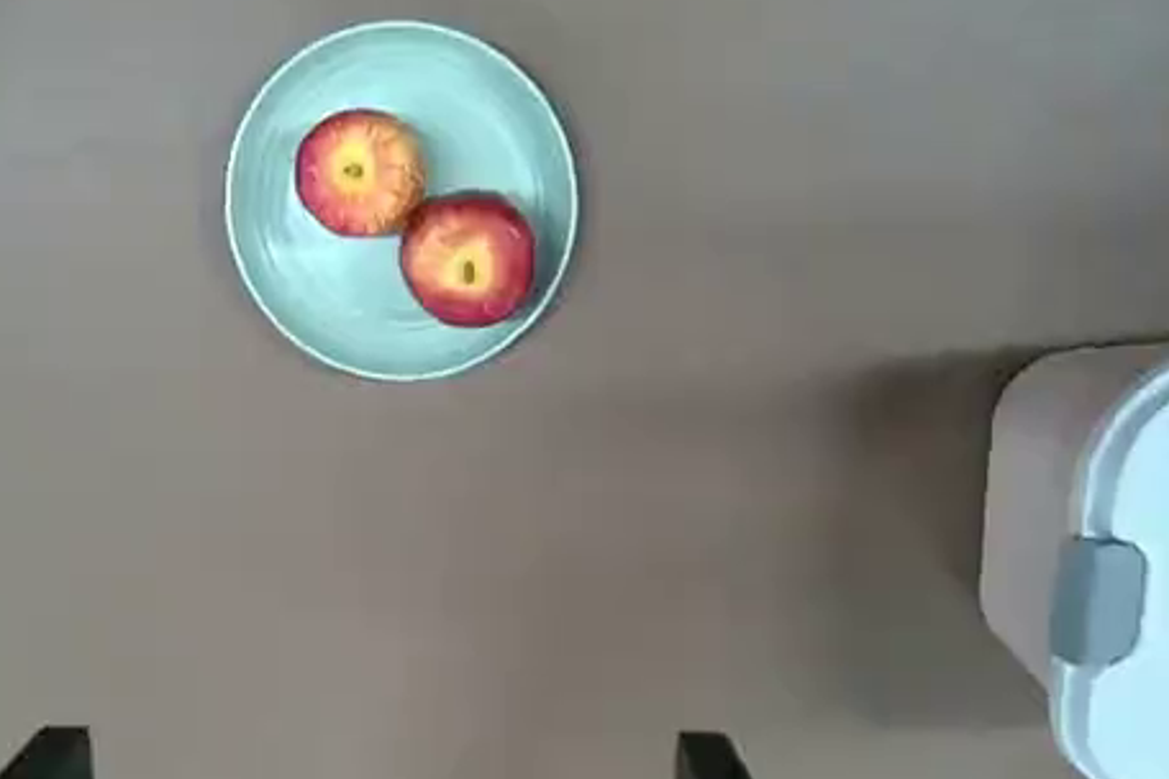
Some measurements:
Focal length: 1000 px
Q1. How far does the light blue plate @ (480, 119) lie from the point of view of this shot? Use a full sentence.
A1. Looking through the camera, the light blue plate @ (480, 119) is about 22.2 inches away.

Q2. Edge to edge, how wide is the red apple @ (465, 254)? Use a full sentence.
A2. A grasp on the red apple @ (465, 254) requires a jaw opening of about 2.7 inches.

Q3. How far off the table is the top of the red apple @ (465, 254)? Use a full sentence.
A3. Measured up from the table, the highest point of the red apple @ (465, 254) is at 2.7 inches.

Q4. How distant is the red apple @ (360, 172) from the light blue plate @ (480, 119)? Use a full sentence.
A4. The red apple @ (360, 172) lies at a distance from the light blue plate @ (480, 119) of about 3.5 inches.

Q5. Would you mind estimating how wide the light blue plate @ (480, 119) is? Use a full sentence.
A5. Side to side, the width of the light blue plate @ (480, 119) is about 7.8 inches.

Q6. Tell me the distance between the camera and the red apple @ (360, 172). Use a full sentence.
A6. In camera coordinates, the red apple @ (360, 172) has a depth of 20.4 inches.

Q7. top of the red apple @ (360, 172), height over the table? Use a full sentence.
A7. The top of the red apple @ (360, 172) is 2.6 inches above the table.

